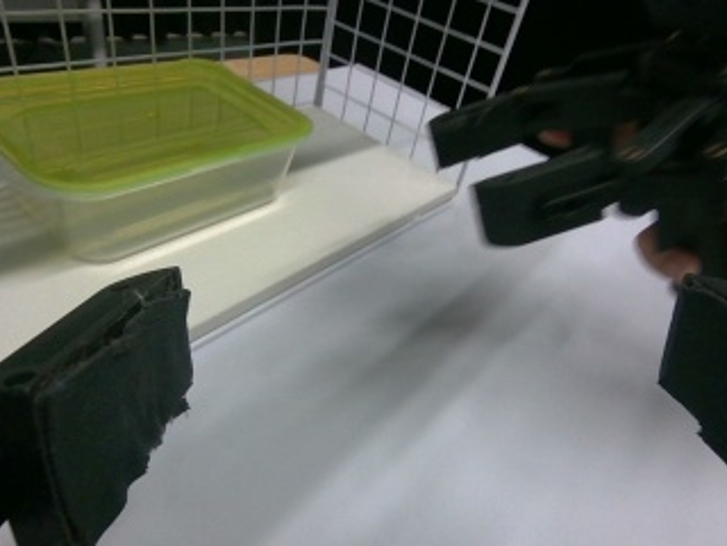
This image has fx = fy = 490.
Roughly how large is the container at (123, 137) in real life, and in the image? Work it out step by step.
Real span ≈ 13.2 cm
Edges: (0, 175), (294, 147)
Apparent span = √((294 − 0)² + (175 − 147)²) = 295 px
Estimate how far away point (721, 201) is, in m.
0.142
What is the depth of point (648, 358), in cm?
29.7
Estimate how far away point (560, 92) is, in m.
0.209
